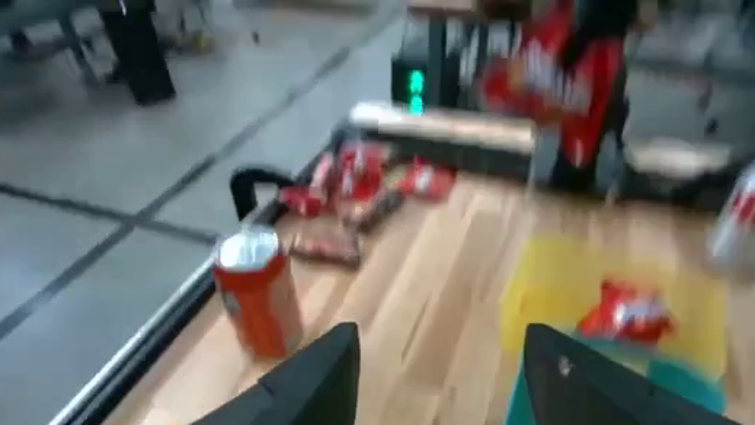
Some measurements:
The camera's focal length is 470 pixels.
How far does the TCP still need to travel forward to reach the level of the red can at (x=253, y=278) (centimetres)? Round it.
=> 26 cm
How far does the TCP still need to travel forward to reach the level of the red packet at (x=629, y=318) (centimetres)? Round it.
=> 31 cm
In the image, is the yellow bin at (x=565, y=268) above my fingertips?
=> yes
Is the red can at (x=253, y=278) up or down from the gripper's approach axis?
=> down
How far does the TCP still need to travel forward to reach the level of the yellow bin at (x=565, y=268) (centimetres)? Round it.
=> 37 cm
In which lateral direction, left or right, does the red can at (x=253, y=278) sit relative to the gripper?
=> left
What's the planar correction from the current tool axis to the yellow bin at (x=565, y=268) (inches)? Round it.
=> right by 6 in; down by 5 in
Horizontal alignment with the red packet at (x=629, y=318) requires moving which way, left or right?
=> right
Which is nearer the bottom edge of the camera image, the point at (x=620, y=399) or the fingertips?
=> the point at (x=620, y=399)
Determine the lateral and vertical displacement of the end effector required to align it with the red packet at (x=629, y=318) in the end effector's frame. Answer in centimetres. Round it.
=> right by 20 cm; down by 14 cm
